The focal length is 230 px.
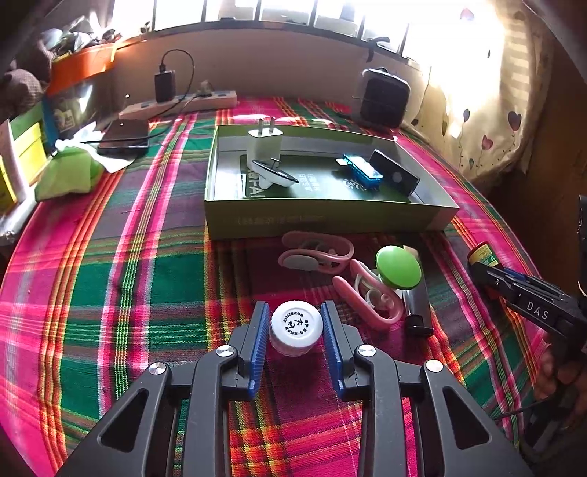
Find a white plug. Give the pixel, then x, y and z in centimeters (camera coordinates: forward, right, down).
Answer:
[264, 143], at (20.3, -2.8, -10.4)

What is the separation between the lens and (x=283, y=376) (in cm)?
10.6

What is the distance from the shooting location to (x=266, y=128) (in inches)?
8.16

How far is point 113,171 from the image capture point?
16.8cm

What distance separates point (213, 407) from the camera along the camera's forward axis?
1.93 inches

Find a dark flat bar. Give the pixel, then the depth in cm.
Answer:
[418, 312], 13.1 cm

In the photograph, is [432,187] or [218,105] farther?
[218,105]

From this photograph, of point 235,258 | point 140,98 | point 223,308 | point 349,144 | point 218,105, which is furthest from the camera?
point 140,98

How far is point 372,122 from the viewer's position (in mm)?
394

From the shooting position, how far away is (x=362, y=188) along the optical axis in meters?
0.23

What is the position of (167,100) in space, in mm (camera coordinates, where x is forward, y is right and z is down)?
(336, -257, -305)

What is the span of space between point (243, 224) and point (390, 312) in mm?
111

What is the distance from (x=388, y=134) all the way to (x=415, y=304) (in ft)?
1.40

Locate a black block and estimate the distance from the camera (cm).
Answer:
[394, 171], 23.7 cm

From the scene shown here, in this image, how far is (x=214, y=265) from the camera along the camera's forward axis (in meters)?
0.14

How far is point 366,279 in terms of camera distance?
5.25 inches

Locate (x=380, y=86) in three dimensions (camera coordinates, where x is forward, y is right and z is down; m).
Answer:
(0.337, 0.173, -0.321)

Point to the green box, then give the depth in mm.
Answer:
(330, 217), 160 mm

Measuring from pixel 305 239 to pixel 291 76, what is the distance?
0.54m

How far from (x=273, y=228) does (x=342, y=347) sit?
0.329 feet

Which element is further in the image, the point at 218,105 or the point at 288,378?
the point at 218,105

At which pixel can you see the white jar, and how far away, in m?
(296, 327), 0.106 m
